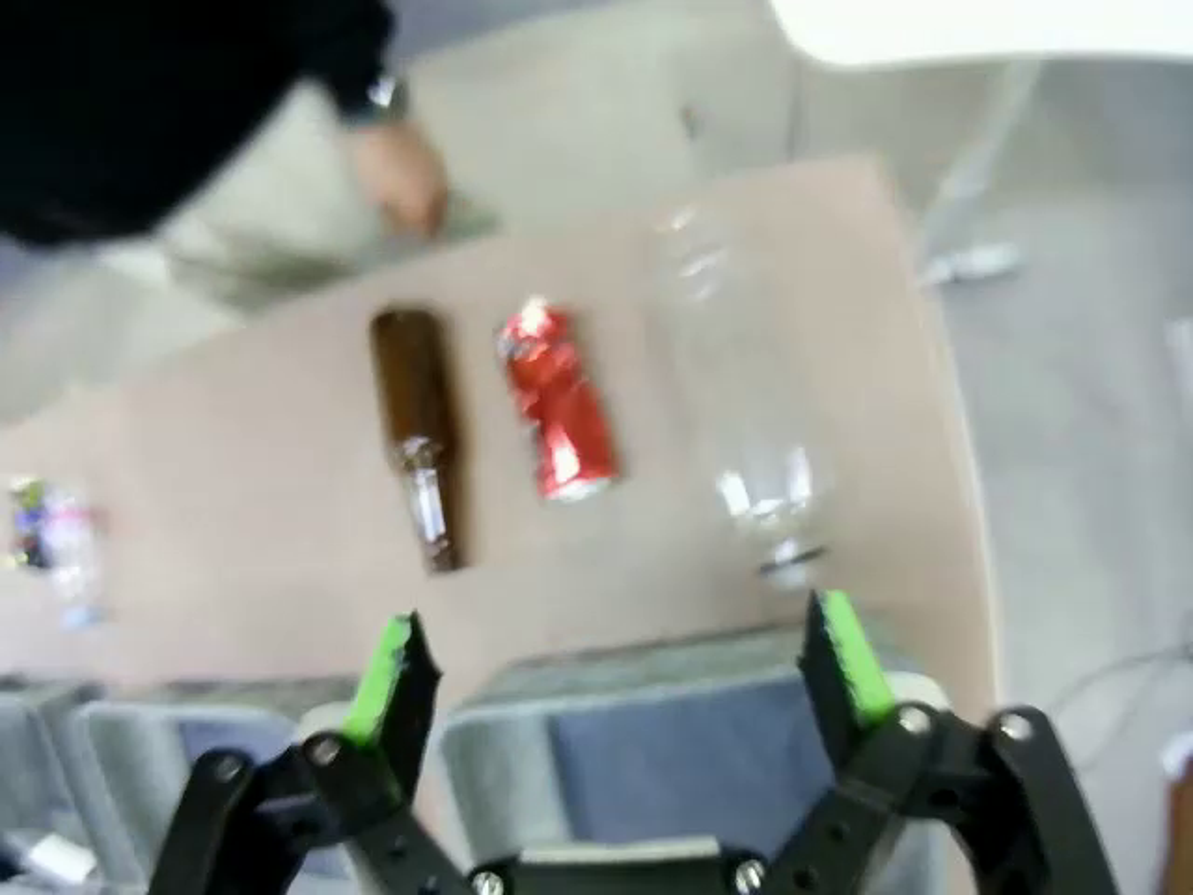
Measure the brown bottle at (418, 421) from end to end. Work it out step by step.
Real size ≈ 18.5 cm
Opposite edges: (403, 308), (438, 571)
Apparent size = √((438 - 403)² + (571 - 308)²) = 265 px
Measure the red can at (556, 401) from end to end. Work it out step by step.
Real size ≈ 13.2 cm
Opposite edges: (527, 303), (585, 496)
Apparent size = √((585 - 527)² + (496 - 303)²) = 202 px
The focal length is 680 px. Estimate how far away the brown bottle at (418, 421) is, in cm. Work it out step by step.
Distance = focal length × real size / apparent size = 680 × 18.5 / 265 = 47.5 cm
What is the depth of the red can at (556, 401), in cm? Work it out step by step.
Distance = focal length × real size / apparent size = 680 × 13.2 / 202 = 44.4 cm
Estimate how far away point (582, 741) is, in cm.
44.8
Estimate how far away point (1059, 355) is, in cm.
109.8
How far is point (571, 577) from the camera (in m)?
0.46
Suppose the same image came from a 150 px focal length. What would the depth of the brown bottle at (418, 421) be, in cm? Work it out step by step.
Distance = focal length × real size / apparent size = 150 × 18.5 / 265 = 10.5 cm
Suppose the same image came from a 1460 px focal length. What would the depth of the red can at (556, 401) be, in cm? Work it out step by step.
Distance = focal length × real size / apparent size = 1460 × 13.2 / 202 = 95.4 cm
